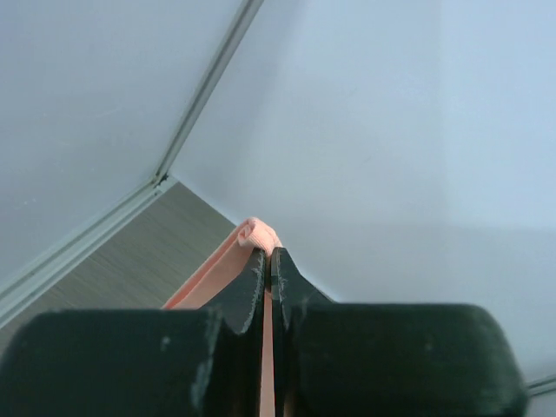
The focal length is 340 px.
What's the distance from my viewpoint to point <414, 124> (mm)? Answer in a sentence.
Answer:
In camera coordinates, point <414, 124> has a depth of 710mm.
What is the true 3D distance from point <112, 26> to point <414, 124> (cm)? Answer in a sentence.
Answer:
Going straight from point <112, 26> to point <414, 124> covers 57.5cm.
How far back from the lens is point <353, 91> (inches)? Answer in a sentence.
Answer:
The camera is separated from point <353, 91> by 28.1in.
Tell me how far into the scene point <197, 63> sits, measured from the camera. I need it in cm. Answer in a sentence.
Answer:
From the viewpoint of this photo, point <197, 63> is 68.1cm away.
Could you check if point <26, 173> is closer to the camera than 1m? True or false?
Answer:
true
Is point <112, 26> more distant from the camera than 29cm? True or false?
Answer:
true
